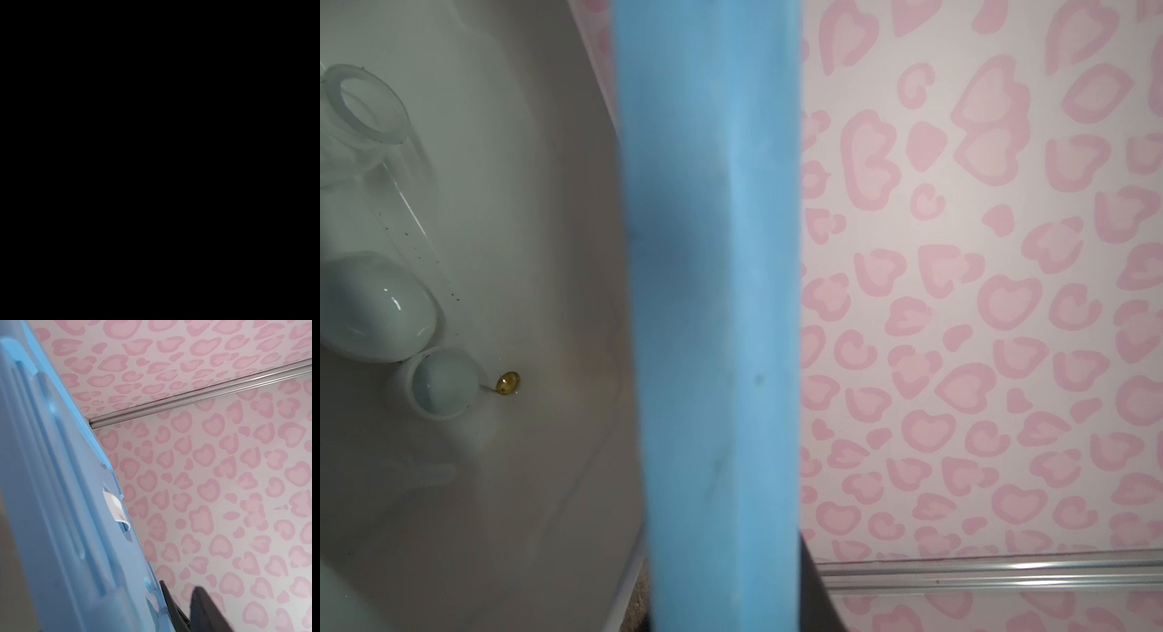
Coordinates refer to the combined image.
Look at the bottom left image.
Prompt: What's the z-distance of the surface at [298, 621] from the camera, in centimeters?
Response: 80.2 cm

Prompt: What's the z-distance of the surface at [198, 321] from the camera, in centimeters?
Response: 49.1 cm

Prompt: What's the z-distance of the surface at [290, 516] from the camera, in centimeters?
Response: 80.7 cm

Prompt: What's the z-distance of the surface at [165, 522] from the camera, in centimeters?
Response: 86.9 cm

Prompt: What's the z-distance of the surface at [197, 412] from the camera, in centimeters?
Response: 85.2 cm

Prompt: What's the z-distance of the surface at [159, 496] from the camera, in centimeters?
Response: 87.2 cm

